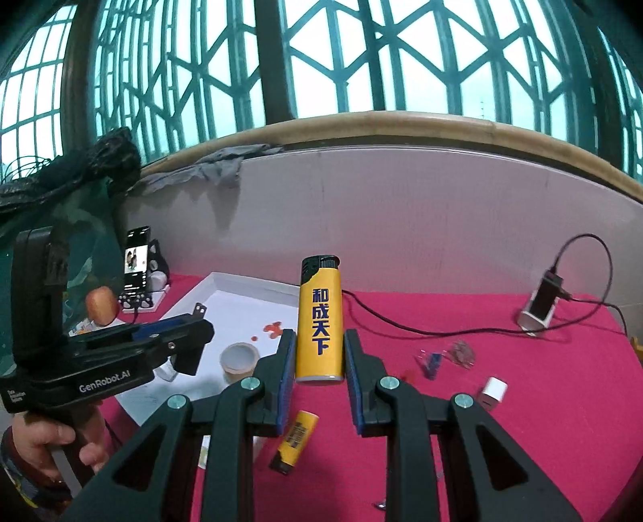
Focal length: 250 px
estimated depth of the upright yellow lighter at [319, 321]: 12.3 centimeters
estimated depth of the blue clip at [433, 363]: 25.9 centimeters
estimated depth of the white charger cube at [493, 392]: 20.4 centimeters
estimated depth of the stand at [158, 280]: 47.2 centimeters
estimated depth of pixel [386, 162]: 32.9 centimeters
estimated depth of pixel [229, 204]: 42.5 centimeters
